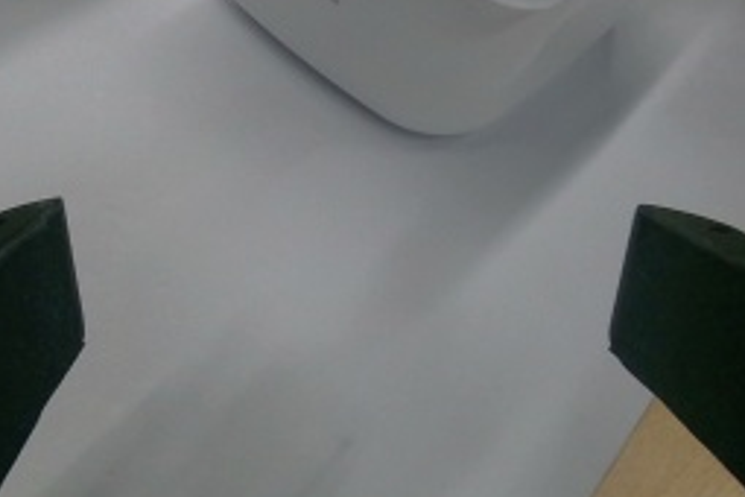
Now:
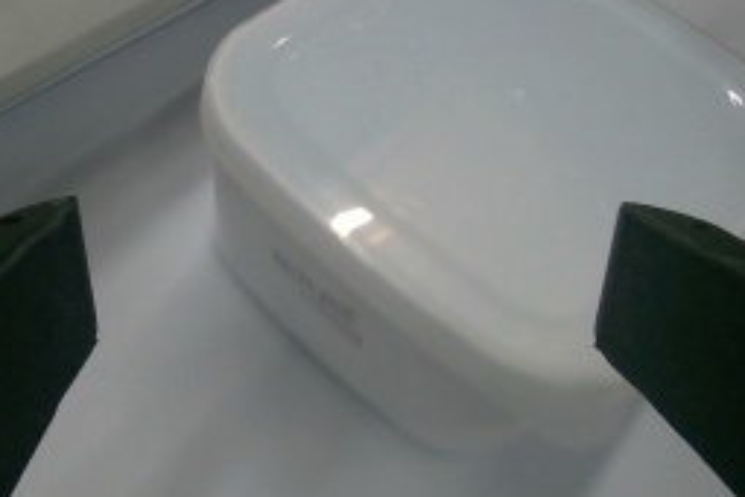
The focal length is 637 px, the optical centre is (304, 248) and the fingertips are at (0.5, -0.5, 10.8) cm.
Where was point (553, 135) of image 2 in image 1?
out of view
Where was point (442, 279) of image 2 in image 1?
out of view
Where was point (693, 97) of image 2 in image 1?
out of view
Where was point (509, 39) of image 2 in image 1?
out of view
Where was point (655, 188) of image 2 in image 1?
out of view
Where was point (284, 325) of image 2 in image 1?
[276, 36]
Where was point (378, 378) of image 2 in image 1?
[359, 47]
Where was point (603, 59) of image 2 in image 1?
out of view
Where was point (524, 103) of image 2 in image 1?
out of view
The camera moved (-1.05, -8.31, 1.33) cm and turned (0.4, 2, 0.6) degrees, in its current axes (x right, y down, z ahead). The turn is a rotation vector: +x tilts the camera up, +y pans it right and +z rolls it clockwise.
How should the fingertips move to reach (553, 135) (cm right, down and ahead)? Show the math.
In image 1: out of view, so can't triangulate
Depth ≈ 14.5 cm
Right of the camera = (x − centre x) × depth / focal length = (553 − 304) × 14.5 / 637 = 5.7 cm
Down from the camera = (y − centre y) × depth / focal length = (135 − 248) × 14.5 / 637 = -2.6 cm
From the fingertips = (right, down, depth) − fingertips = (5.7, -2.6, 14.5) − (0.5, -0.5, 10.8) = (5.2, -2.1, 3.7) cm
Between the fingers? no
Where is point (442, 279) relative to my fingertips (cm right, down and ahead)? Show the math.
In image 1: out of view, so can't triangulate
Depth ≈ 11.7 cm
Right of the camera = (x − centre x) × depth / focal length = (442 − 304) × 11.7 / 637 = 2.5 cm
Down from the camera = (y − centre y) × depth / focal length = (279 − 248) × 11.7 / 637 = 0.6 cm
From the fingertips = (right, down, depth) − fingertips = (2.5, 0.6, 11.7) − (0.5, -0.5, 10.8) = (2.0, 1.1, 0.9) cm
Between the fingers? maybe
